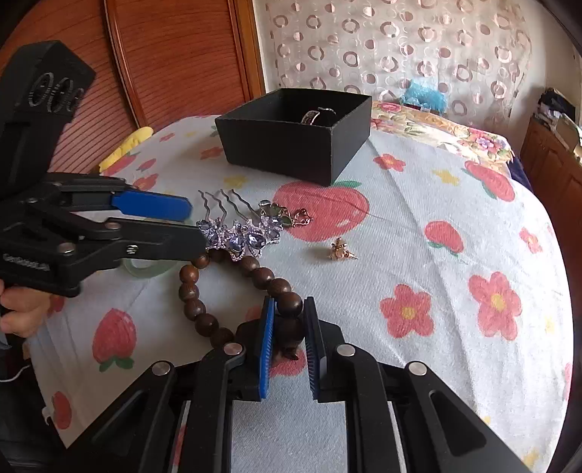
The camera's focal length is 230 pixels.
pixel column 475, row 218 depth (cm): 16.2
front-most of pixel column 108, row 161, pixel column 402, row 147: pixel column 402, row 147
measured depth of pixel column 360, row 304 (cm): 12.7
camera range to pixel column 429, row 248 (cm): 14.8
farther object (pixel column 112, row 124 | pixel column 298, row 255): pixel column 112, row 124
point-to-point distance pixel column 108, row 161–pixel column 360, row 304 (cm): 72.9
